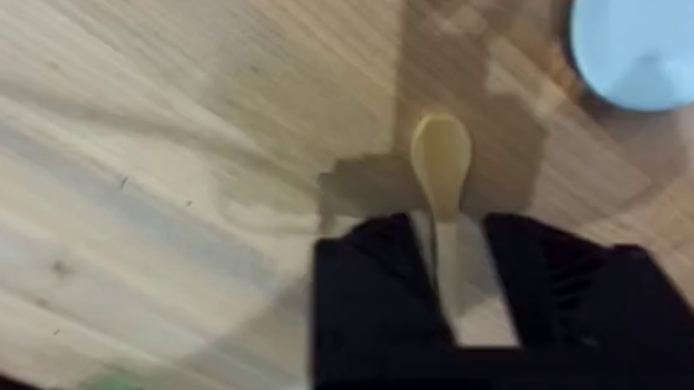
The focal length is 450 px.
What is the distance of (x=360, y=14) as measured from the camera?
162 millimetres

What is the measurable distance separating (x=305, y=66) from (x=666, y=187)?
0.559 feet

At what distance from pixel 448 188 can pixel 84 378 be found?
0.731 ft

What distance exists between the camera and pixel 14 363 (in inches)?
9.52

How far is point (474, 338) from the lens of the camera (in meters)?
0.249

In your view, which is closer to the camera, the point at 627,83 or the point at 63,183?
the point at 627,83

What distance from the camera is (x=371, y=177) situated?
0.196 meters

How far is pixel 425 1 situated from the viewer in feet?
0.530

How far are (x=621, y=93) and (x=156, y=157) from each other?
0.606 ft

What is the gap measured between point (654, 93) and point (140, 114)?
0.199m

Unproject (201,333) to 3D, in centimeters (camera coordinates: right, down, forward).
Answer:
(-7.7, 7.3, 23.8)

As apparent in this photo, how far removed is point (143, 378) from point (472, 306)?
0.186m

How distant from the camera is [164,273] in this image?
217mm

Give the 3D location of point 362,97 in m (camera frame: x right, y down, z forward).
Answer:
(0.006, -0.039, 0.178)

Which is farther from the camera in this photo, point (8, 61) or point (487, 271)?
point (487, 271)

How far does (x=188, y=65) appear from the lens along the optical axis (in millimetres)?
169

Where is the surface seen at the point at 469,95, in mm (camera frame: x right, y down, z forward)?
(49, -39, 180)

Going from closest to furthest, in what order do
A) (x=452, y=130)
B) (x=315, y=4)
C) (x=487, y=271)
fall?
(x=315, y=4)
(x=452, y=130)
(x=487, y=271)

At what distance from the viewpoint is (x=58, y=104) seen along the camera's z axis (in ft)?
0.572

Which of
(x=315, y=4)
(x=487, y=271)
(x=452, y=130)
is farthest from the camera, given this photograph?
(x=487, y=271)

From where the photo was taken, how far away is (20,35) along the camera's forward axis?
161 mm

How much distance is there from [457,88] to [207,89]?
98 mm

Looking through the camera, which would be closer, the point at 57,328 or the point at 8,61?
the point at 8,61
